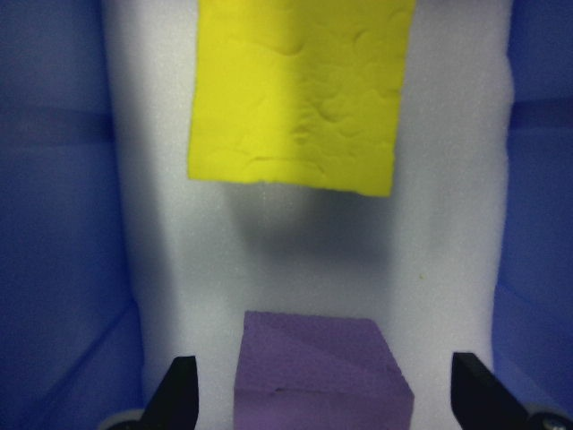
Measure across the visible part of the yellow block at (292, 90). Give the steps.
Actual size ≈ 5.7 cm
Edge pixels: (195, 83), (399, 98)
Apparent size = √((399 − 195)² + (98 − 83)²) = 205 px
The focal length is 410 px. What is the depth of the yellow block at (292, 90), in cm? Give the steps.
Distance = focal length × actual size ÷ apparent size = 410 × 5.7 ÷ 205 = 11.4 cm
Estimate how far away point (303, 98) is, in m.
0.117
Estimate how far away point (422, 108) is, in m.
0.179
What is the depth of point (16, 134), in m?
0.113
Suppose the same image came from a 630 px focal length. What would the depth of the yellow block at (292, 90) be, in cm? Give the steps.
Distance = focal length × actual size ÷ apparent size = 630 × 5.7 ÷ 205 = 17.5 cm
